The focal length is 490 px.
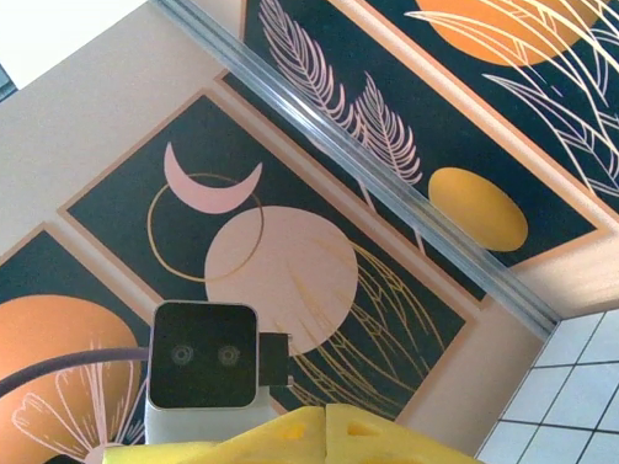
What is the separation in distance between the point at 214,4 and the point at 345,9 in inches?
11.97

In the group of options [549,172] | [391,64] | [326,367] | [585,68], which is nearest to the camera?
[585,68]

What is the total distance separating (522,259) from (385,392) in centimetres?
30.9

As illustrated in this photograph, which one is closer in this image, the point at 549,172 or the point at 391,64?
the point at 549,172

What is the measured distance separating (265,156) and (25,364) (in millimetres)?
492

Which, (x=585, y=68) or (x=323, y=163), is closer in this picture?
(x=585, y=68)

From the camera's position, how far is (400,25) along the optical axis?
2.009ft

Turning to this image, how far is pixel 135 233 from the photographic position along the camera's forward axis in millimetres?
781

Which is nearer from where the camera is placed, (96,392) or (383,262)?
(96,392)

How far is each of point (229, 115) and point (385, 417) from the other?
1.889ft

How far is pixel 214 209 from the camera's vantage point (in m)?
0.82

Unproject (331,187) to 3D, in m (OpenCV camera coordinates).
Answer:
(0.039, -0.077, 0.861)

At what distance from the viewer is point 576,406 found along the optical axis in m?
0.59

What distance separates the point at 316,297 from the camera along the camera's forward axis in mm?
799

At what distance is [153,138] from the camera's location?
834mm

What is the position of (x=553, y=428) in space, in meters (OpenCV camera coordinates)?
(0.306, 0.247, 0.592)

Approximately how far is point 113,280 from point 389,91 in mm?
505

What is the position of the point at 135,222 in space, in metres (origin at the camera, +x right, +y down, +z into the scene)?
(-0.279, -0.016, 0.787)

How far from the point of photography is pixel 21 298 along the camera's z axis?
721 millimetres

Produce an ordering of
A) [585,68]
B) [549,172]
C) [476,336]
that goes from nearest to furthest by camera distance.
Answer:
[585,68]
[549,172]
[476,336]

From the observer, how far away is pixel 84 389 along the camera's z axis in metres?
0.70

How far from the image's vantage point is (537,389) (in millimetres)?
694

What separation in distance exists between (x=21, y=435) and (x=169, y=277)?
29.6 centimetres
